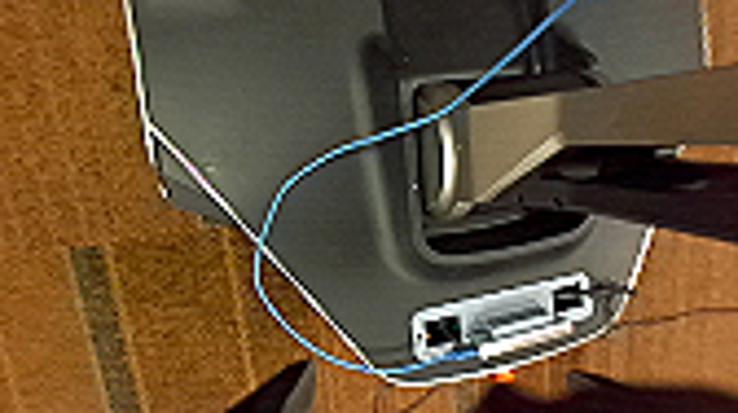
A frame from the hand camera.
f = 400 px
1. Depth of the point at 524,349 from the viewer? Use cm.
44.1 cm.
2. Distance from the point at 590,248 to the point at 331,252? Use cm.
30.6 cm.
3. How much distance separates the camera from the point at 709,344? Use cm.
101.8 cm.
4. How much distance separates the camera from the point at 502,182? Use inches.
11.2 in.
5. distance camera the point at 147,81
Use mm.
346 mm.
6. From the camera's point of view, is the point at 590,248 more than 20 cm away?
Yes.
